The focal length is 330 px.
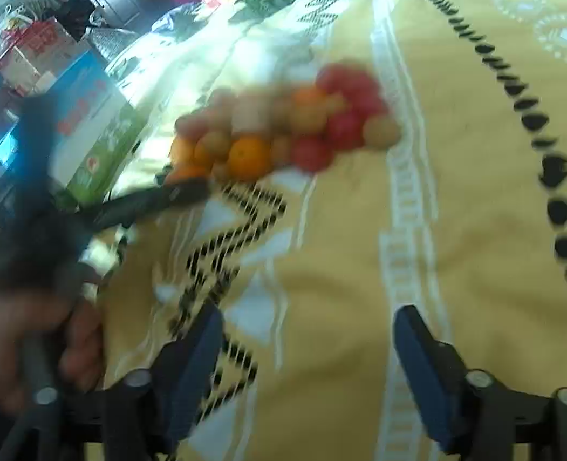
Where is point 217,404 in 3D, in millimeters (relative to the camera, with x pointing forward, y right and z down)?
(147, -34, 86)

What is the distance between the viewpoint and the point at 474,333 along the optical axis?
0.380 feet

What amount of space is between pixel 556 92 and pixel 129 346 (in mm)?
326

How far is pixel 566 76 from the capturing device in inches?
5.73

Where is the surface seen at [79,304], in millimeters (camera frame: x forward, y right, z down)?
(178, -130, 46)

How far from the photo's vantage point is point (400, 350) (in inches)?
4.02

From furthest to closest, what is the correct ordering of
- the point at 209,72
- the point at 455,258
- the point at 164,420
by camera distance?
the point at 209,72 → the point at 455,258 → the point at 164,420

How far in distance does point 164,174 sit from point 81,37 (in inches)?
79.42

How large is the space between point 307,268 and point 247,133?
131mm

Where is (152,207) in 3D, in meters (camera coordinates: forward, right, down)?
(0.178, -0.074, -0.013)

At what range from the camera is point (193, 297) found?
0.201 meters

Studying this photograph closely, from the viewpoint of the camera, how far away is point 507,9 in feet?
0.756

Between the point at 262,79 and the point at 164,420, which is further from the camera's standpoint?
the point at 262,79

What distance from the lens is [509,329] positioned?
0.354 ft

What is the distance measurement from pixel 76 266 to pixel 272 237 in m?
0.121

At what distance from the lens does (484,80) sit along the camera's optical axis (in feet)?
0.595

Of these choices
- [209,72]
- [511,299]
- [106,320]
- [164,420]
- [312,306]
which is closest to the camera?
[164,420]

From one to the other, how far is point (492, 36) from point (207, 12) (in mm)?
857

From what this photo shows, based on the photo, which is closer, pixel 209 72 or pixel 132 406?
pixel 132 406

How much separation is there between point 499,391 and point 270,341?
11.4cm

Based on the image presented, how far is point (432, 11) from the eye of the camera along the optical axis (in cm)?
28.7

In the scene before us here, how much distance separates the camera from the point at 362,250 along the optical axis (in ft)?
0.545

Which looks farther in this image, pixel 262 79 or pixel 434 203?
pixel 262 79
